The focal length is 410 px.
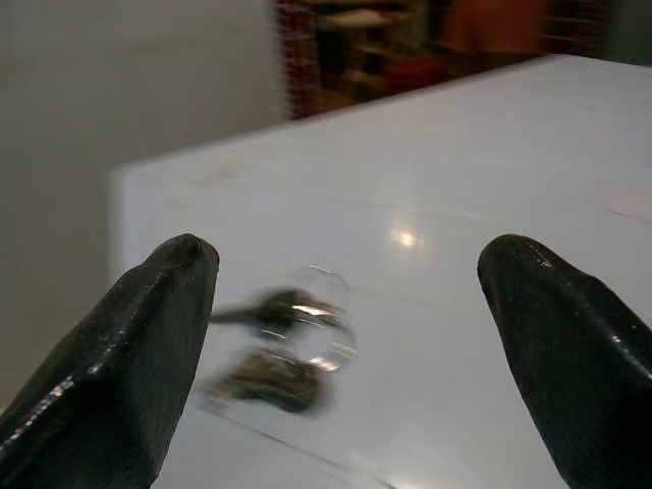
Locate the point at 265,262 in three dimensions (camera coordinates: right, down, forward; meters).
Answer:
(-0.045, 0.018, 0.307)

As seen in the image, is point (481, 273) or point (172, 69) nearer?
point (481, 273)

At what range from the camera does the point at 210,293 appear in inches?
3.90

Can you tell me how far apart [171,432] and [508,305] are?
7.3cm

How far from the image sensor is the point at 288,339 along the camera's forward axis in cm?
23.8

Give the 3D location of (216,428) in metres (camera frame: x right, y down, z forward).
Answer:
(-0.053, 0.091, 0.196)

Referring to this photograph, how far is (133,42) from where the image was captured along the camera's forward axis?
82.6 centimetres

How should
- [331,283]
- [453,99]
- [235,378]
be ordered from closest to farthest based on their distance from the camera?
[235,378] → [331,283] → [453,99]

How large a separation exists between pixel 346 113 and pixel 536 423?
0.701 meters

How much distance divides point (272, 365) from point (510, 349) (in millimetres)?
158

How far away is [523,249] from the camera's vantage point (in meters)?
0.089

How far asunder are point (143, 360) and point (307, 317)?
0.628 ft

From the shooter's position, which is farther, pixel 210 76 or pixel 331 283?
pixel 210 76

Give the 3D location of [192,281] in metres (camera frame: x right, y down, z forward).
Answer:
(-0.027, 0.009, 0.084)

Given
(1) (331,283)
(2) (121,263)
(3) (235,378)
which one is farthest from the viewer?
(2) (121,263)

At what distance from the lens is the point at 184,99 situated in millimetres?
881

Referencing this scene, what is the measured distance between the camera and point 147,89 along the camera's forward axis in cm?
85.6

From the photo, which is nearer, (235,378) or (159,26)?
(235,378)

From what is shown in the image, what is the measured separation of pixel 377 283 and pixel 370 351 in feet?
0.192

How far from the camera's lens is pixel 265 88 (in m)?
0.924

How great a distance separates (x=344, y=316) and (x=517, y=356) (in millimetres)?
168

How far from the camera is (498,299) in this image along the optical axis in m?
0.094

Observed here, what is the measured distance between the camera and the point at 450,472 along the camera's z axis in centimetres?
16.5
